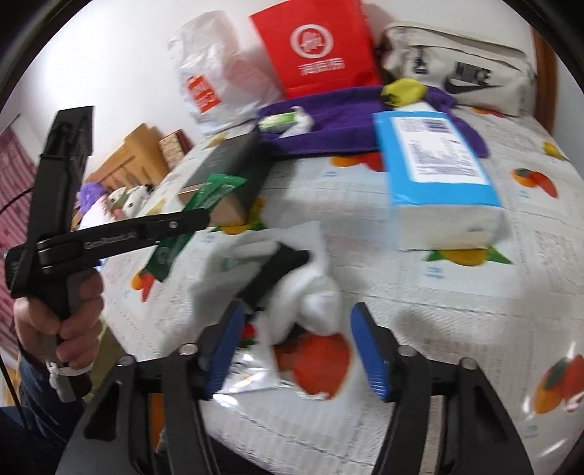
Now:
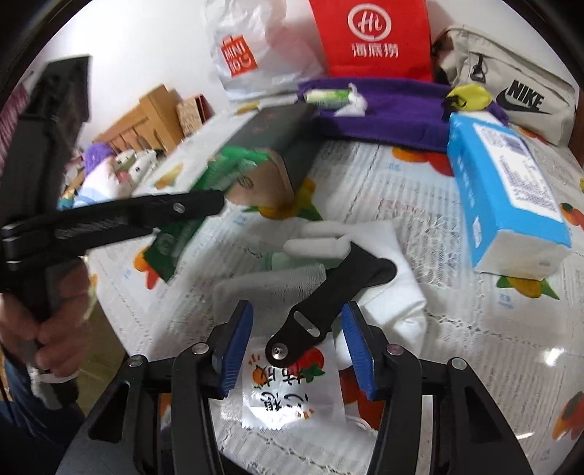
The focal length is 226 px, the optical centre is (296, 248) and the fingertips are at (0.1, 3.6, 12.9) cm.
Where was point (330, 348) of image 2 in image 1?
[267, 327]
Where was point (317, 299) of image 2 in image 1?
[251, 287]
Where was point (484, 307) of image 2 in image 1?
[406, 280]
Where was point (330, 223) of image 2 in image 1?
[268, 230]
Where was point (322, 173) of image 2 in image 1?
[270, 191]
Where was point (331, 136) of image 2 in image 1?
[278, 157]
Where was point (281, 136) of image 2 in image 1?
[231, 165]
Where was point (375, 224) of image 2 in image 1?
[303, 225]
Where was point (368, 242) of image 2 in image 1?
[291, 240]
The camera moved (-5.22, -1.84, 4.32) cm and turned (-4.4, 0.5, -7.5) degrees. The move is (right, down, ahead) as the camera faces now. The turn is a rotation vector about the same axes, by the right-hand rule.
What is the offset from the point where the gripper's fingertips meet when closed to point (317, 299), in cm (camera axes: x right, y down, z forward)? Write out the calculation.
In image 1: (251, 287)
Lens distortion: small
Without the rotation = (251, 287) rotated by (4.4, -0.5, 7.5) degrees = (246, 263)
Disparity in x = 246 - 317 = -71 px
Pixels from centre = 246 - 296 = -50 px
Depth = (focal length * move right - pixels from centre * move ahead) / disparity = (226 * (-5.22) - (-50) * 4.32) / (-71) = (-1179.72 - (-216)) / (-71) = -963.72 / (-71) = 13.6 cm
Right of the camera = (x - centre x) * depth / focal length = (317 - 296) * 13.6 / 226 = 1.3 cm
Down from the camera = (y - centre y) * depth / focal length = (299 - 248) * 13.6 / 226 = 3.1 cm
Offset = (right, down, depth) - fingertips = (1.3, 3.1, 13.6) - (0.1, 3.6, 12.9) = (1.2, -0.5, 0.7) cm
Is that point where the fingertips would close? maybe
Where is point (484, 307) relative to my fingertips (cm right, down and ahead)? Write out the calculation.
In image 1: (406, 280)
Lens distortion: too large to triangulate
Depth: about 11.6 cm
Right of the camera: about 13.5 cm
Down from the camera: about 4.2 cm
Offset = (right, down, depth) - fingertips = (13.5, 4.2, 11.6) - (0.1, 3.6, 12.9) = (13.4, 0.6, -1.3) cm
Is that point where the fingertips would close? no
